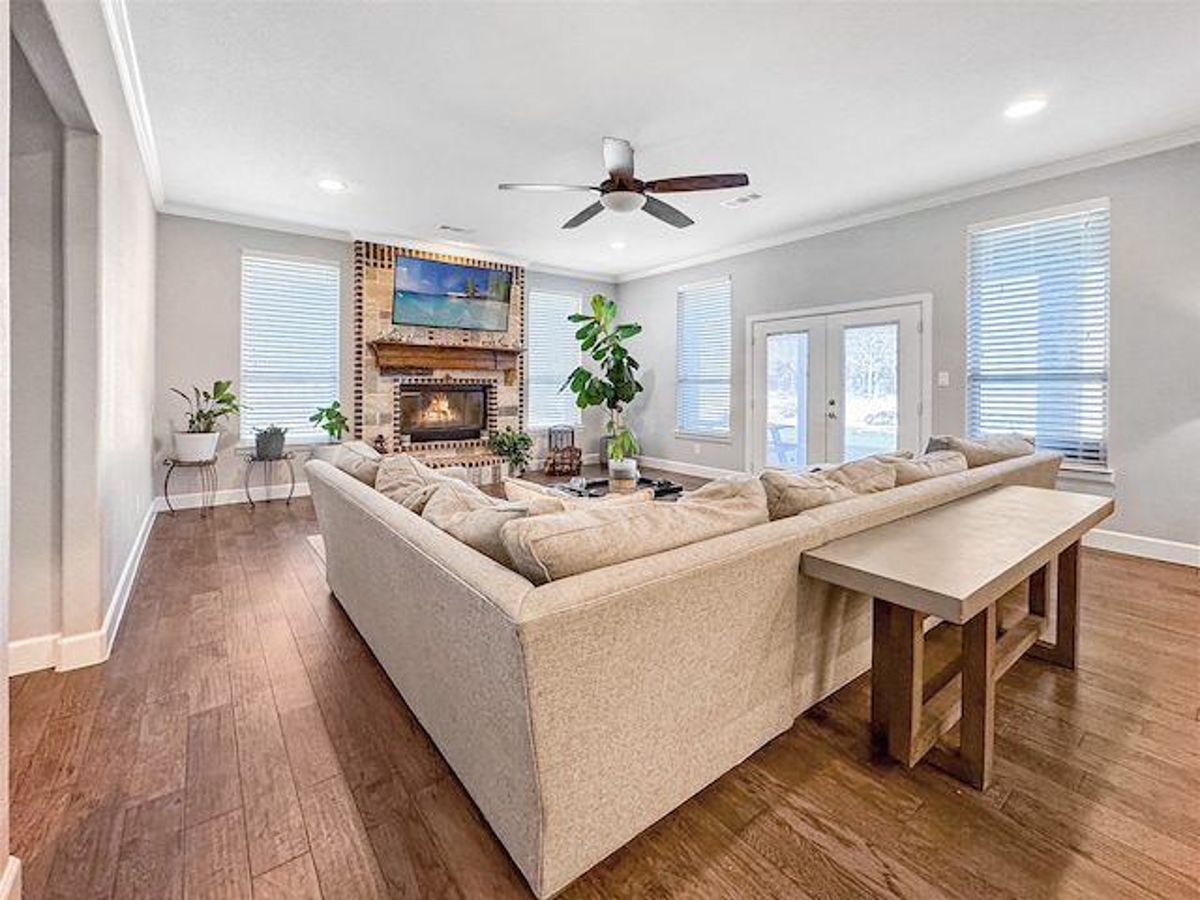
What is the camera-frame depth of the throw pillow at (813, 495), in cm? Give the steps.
Opposite edges: (769, 517), (854, 493)
Actual size across the line of sight ~ 29.8 cm
Size in the image = sqrt((854 - 769)**2 + (517 - 493)**2) = 88 px
Focal length ~ 560 px
Depth = focal length * actual size / size in the image = 560 * 29.8 / 88 = 189.6 cm
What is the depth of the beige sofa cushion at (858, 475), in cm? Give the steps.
Opposite edges: (823, 476), (892, 461)
Actual size across the line of sight ~ 28.6 cm
Size in the image = sqrt((892 - 823)**2 + (476 - 461)**2) = 71 px
Depth = focal length * actual size / size in the image = 560 * 28.6 / 71 = 225.6 cm
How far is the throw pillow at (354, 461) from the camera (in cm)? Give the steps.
Opposite edges: (336, 448), (378, 470)
Actual size across the line of sight ~ 22.8 cm
Size in the image = sqrt((378 - 336)**2 + (470 - 448)**2) = 47 px
Depth = focal length * actual size / size in the image = 560 * 22.8 / 47 = 271.7 cm
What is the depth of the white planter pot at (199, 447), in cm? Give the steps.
Opposite edges: (174, 447), (217, 447)
Actual size across the line of sight ~ 36.7 cm
Size in the image = 217 - 174 = 43 px
Depth = focal length * actual size / size in the image = 560 * 36.7 / 43 = 478.0 cm
